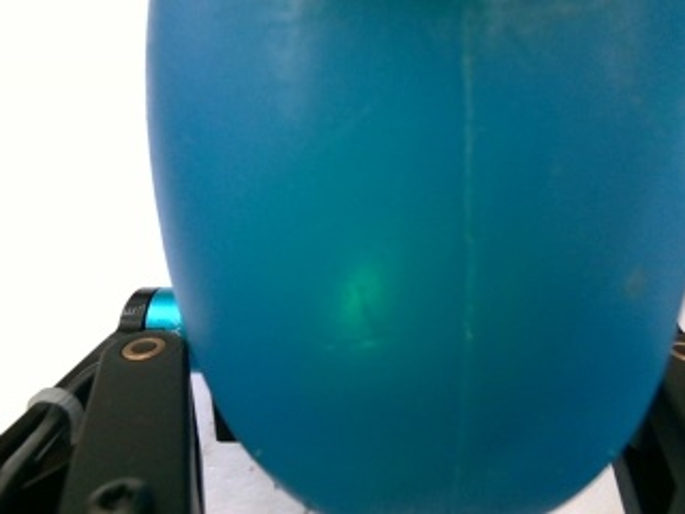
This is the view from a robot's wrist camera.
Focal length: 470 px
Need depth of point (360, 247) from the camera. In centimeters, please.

5.8 centimeters

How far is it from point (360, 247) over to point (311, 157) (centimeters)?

1.3 centimeters

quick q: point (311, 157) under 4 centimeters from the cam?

Nope

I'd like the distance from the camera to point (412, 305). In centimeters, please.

5.8 centimeters

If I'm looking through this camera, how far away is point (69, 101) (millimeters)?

269 millimeters

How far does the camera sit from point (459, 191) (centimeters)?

5.5 centimeters

